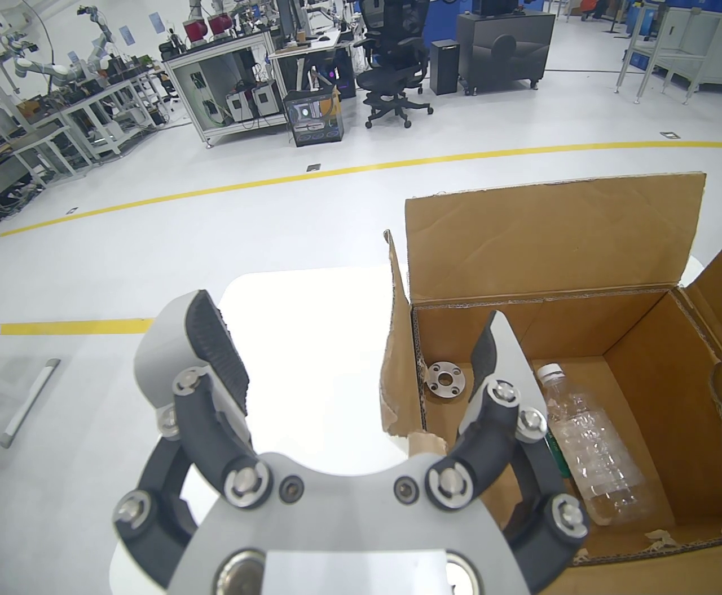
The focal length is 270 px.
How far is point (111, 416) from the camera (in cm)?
114.0
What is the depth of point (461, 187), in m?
1.79
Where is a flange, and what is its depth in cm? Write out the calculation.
Pixel: (445, 381)
Edge pixels: (445, 361), (445, 399)
Span in the image = 399 − 361 = 38 px
Real span ≈ 5.6 cm
Depth = focal length × real span / span in the image = 270 × 5.6 / 38 = 39.8 cm
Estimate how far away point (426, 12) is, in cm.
220.1
